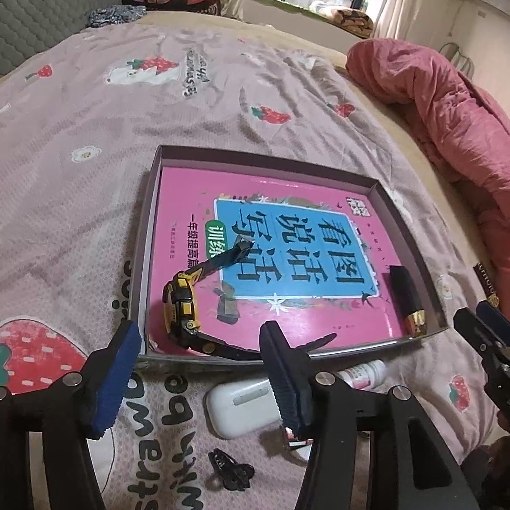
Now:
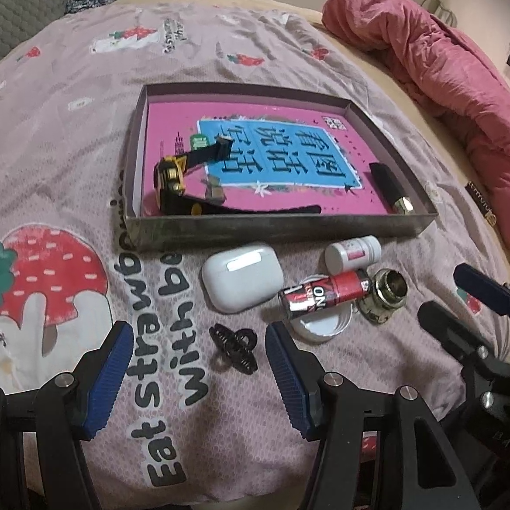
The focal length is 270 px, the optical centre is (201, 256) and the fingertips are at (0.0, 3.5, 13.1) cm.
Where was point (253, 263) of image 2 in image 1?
[259, 397]
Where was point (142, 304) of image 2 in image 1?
[144, 431]
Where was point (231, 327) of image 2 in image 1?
[230, 453]
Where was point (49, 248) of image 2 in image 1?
[45, 352]
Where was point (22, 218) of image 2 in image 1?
[14, 303]
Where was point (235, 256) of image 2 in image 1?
[241, 388]
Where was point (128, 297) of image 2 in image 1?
[130, 423]
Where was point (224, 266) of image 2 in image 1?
[229, 399]
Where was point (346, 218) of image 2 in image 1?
[358, 350]
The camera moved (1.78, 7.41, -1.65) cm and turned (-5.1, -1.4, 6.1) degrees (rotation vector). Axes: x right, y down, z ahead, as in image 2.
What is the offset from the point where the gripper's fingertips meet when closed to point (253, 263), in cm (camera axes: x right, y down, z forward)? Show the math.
In image 1: (259, 397)
Lens distortion: too large to triangulate
Depth by eye ≈ 19.2 cm
Right of the camera = (x - centre x) * depth / focal length = (253 - 201) * 19.2 / 270 = 3.7 cm
Down from the camera = (y - centre y) * depth / focal length = (263 - 256) * 19.2 / 270 = 0.5 cm
Offset = (right, down, depth) - fingertips = (3.7, 0.5, 19.2) - (0.0, 3.5, 13.1) = (3.7, -3.0, 6.1) cm
Between the fingers? no
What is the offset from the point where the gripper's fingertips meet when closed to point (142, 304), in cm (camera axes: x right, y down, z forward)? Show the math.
In image 1: (144, 431)
Lens distortion: too large to triangulate
Depth by eye ≈ 18.0 cm
Right of the camera ≈ -4.1 cm
Down from the camera ≈ 3.3 cm
Offset = (right, down, depth) - fingertips = (-4.1, 3.3, 18.0) - (0.0, 3.5, 13.1) = (-4.1, -0.2, 4.9) cm
Between the fingers? no
